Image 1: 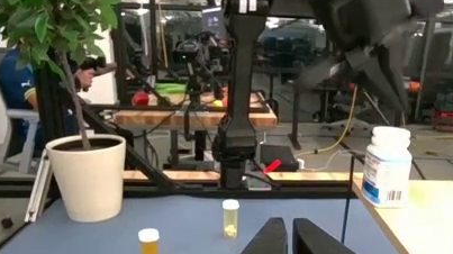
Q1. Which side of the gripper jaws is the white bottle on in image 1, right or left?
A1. Right

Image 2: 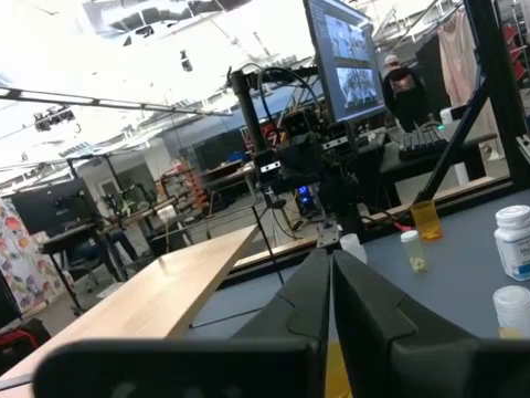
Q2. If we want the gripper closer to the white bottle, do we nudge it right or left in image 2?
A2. Right

